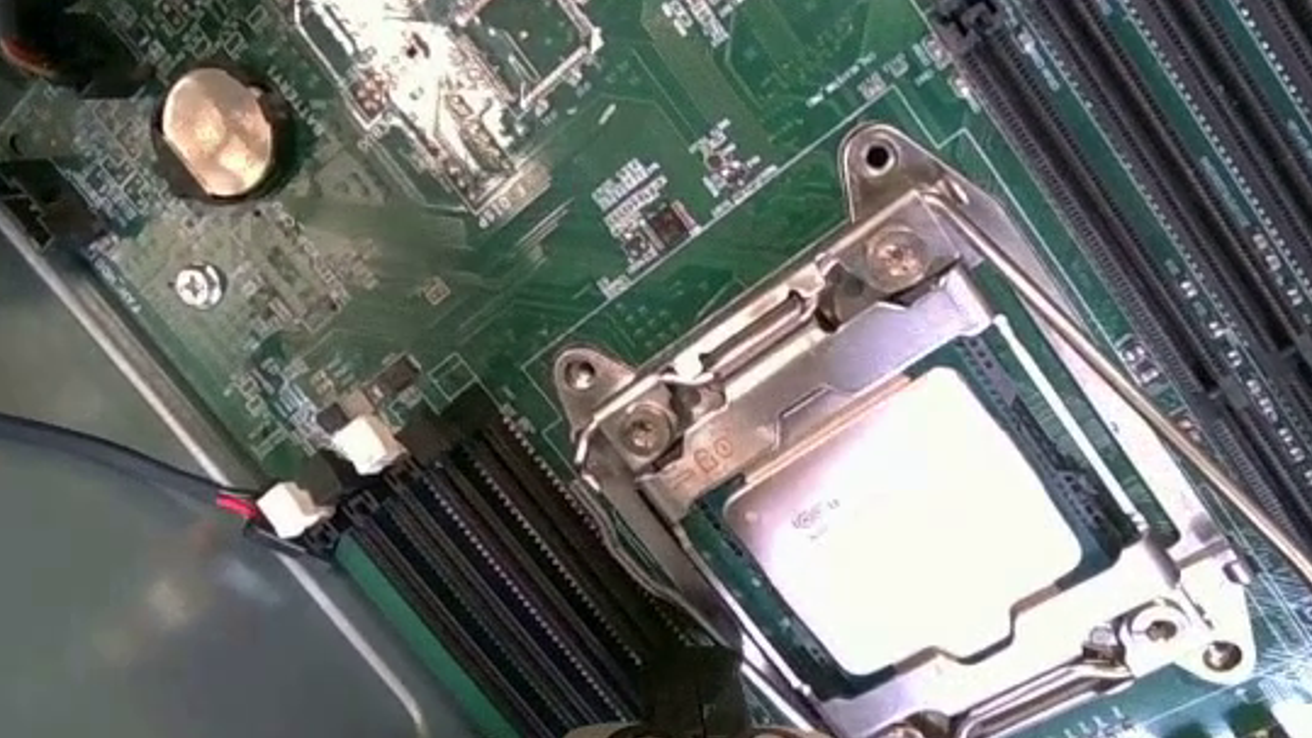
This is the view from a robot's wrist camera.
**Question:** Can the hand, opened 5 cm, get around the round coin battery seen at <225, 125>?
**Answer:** Yes.

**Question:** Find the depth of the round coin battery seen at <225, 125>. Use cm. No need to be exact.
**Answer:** Around 15 cm.

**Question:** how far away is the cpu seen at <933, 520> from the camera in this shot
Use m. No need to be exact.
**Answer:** Its depth is about 0.14 m.

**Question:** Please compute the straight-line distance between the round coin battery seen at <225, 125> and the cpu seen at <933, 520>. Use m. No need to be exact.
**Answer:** 0.13 m or so.

